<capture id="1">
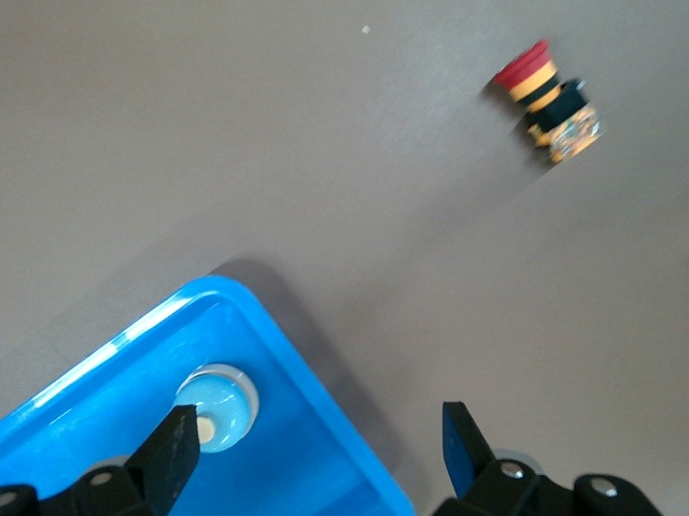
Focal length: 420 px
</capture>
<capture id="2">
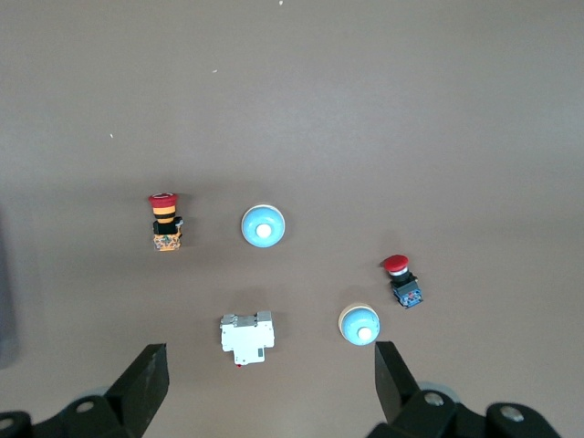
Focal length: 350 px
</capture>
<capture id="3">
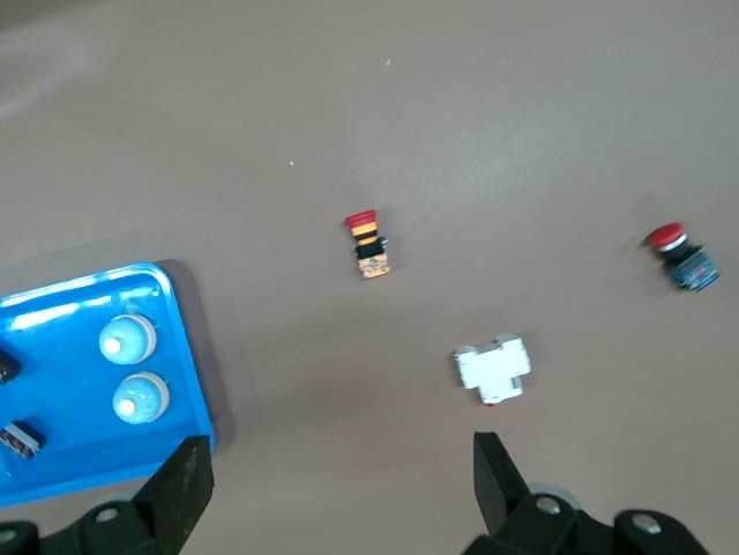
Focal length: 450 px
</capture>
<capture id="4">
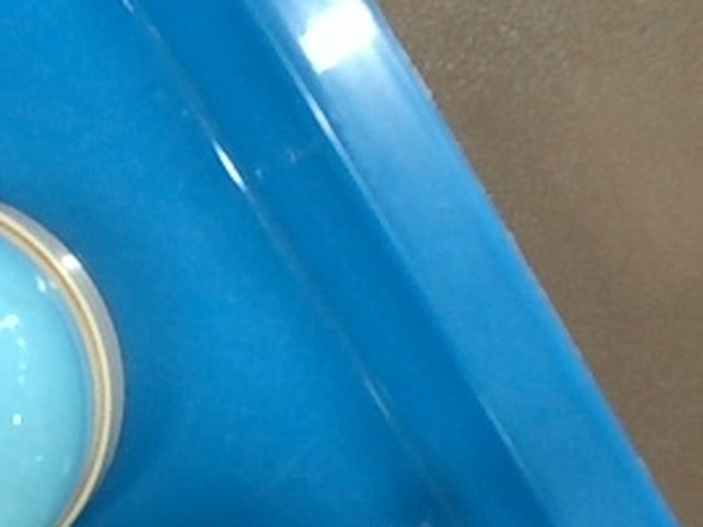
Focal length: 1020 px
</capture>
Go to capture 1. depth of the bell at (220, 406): 303 mm
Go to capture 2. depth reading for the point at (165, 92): 479 mm
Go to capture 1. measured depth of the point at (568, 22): 299 mm
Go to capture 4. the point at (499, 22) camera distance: 171 mm
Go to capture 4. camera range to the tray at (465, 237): 138 mm
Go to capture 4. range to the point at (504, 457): 140 mm
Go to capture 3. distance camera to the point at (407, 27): 528 mm
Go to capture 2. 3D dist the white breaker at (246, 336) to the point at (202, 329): 79 mm
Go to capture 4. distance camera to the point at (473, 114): 170 mm
